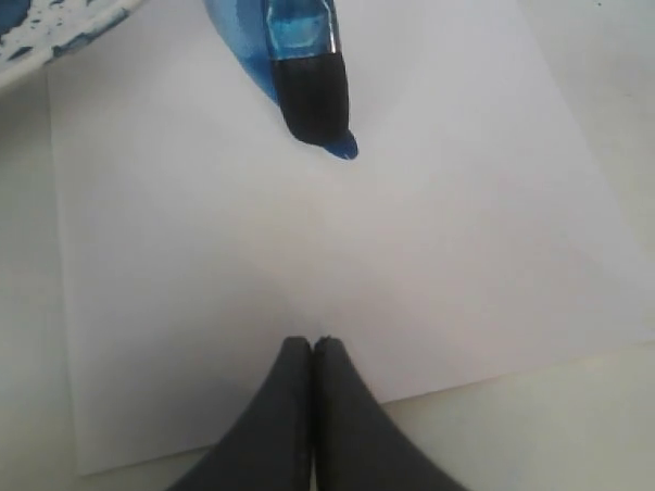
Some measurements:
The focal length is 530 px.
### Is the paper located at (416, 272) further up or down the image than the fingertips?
In the image, the paper located at (416, 272) appears further up.

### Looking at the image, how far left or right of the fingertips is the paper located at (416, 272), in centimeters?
That's 3.1 cm to the right.

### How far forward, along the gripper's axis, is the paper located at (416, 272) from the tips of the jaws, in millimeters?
44 mm.

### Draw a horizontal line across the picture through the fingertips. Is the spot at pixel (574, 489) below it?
Yes.

